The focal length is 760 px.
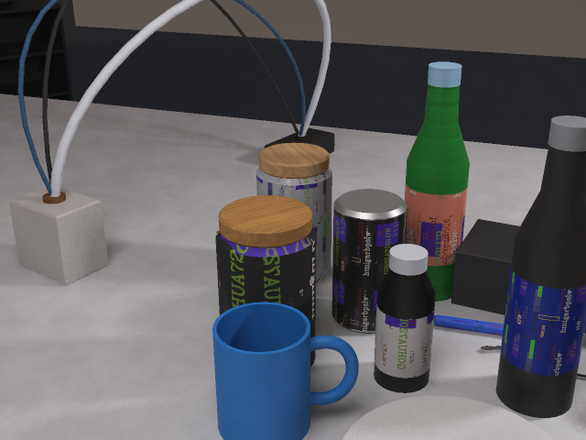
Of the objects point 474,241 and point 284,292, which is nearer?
point 284,292

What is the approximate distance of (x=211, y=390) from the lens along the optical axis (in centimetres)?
63.1

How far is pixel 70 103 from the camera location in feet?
4.824

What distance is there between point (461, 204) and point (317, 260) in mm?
157

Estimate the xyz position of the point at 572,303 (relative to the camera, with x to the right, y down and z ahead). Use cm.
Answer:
(20.4, 6.1, 55.5)

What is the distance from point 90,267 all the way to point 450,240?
38.1 cm

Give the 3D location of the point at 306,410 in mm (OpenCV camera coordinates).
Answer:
(10, 142, 570)

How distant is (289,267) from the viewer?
1.939 feet

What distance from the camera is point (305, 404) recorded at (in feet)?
1.855

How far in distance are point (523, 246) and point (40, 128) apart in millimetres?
987

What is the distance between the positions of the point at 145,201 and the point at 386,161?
1.216 ft

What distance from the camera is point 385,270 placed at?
68.0 centimetres

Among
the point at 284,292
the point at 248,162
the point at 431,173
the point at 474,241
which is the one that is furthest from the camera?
the point at 248,162

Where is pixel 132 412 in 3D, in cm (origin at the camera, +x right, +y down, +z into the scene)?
(-12.8, 15.3, 60.4)

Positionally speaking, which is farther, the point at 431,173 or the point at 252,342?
the point at 431,173

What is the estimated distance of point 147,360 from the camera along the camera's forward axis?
671mm

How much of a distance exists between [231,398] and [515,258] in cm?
23.4

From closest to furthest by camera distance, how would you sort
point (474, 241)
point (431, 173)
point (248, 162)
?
point (431, 173) < point (474, 241) < point (248, 162)

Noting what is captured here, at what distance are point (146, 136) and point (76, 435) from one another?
762 mm

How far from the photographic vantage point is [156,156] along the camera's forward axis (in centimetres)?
117.8

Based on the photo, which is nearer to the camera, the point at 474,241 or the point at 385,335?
the point at 385,335

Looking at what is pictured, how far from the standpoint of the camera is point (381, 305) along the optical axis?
60.8cm

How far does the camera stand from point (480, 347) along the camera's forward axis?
686 mm
